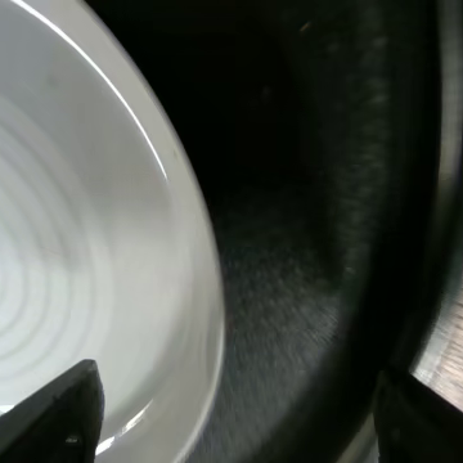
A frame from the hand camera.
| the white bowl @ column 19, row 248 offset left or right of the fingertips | 6 centimetres to the left |
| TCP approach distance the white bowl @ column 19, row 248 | 4 centimetres |
